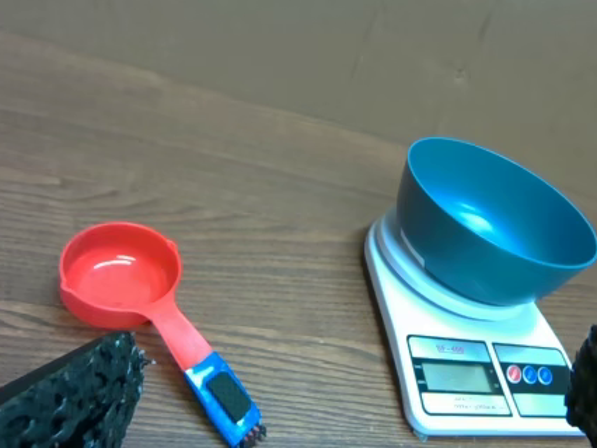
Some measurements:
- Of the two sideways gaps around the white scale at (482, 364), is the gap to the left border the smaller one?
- no
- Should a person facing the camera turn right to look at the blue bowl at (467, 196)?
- no
